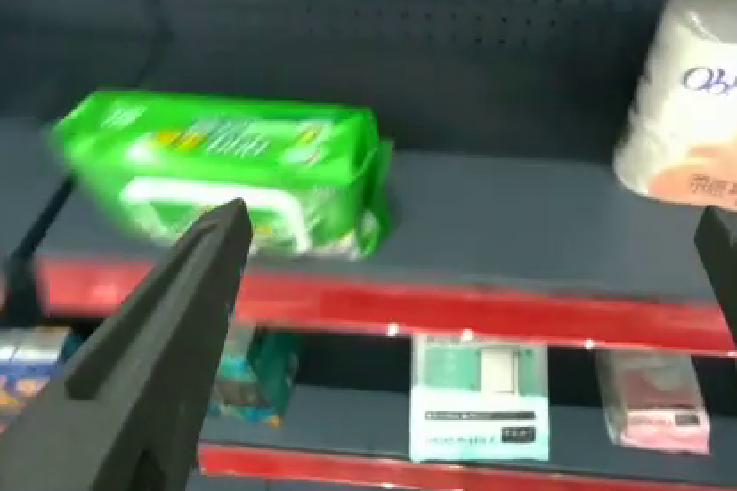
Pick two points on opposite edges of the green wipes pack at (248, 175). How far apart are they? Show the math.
True size: about 21.7 cm
Edge pixels: (64, 163), (384, 184)
Size in the image = sqrt((384 - 64)^2 + (184 - 163)^2) = 321 px
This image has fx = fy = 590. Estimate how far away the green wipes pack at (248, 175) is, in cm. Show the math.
Distance = focal length * true size / size in the image = 590 * 21.7 / 321 = 39.9 cm
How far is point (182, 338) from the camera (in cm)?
9.4
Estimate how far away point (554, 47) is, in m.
0.616
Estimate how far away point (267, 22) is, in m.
0.629
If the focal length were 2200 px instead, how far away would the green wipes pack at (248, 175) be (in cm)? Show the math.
Distance = focal length * true size / size in the image = 2200 * 21.7 / 321 = 148.7 cm
